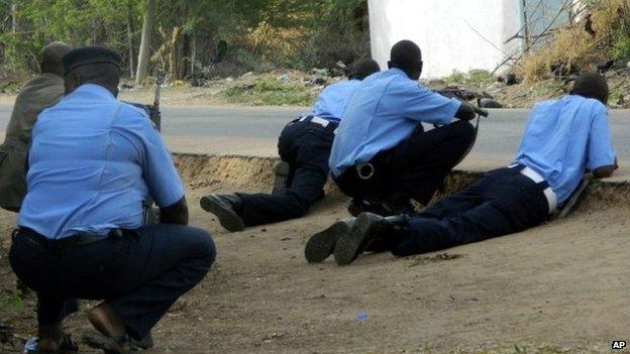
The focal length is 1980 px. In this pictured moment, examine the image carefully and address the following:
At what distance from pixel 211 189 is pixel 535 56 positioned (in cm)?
1444

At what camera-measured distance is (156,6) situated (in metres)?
44.0

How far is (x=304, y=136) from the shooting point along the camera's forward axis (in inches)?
578

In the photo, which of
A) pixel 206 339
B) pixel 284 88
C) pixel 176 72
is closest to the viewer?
pixel 206 339

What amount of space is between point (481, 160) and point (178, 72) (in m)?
29.5

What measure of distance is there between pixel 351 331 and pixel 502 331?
2.98 feet

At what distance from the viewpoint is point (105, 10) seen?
1790 inches

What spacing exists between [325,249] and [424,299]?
2123 mm

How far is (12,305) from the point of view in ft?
30.9

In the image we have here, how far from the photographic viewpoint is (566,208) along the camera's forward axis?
39.6ft

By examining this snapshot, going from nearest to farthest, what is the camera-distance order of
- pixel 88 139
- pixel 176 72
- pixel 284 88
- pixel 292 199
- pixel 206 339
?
1. pixel 88 139
2. pixel 206 339
3. pixel 292 199
4. pixel 284 88
5. pixel 176 72

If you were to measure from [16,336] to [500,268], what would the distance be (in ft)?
8.77

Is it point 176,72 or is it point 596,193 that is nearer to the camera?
point 596,193

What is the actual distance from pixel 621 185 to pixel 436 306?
2.98m

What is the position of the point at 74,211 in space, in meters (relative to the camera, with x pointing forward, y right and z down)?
(7.59, -0.92, 0.13)

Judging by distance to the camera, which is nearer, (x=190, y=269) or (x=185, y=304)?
(x=190, y=269)

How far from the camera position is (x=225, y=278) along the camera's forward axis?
1175 cm

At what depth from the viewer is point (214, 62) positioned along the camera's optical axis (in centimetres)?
4524

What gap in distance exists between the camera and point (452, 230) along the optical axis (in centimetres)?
1161

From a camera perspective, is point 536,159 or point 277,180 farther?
point 277,180

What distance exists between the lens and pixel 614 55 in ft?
96.6

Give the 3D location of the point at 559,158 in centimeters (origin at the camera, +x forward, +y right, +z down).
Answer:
(1187, 147, -11)

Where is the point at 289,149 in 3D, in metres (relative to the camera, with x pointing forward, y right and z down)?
(14.86, -0.19, -0.20)
